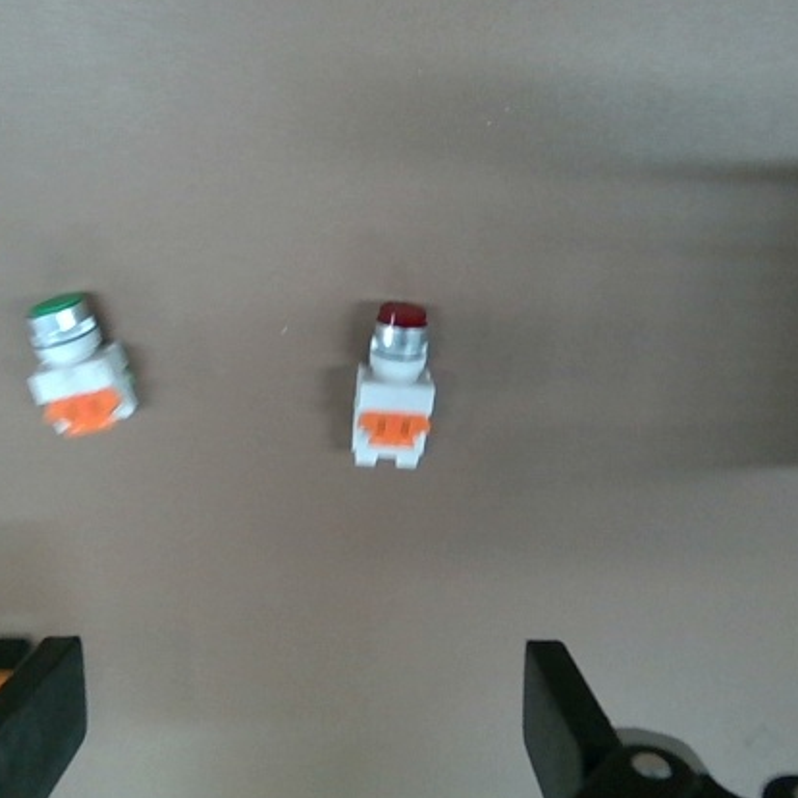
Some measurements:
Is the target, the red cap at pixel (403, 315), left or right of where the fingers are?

right

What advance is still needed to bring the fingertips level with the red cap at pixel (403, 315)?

203 millimetres

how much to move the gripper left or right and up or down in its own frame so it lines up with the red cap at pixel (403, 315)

right: 35 millimetres, then up: 85 millimetres

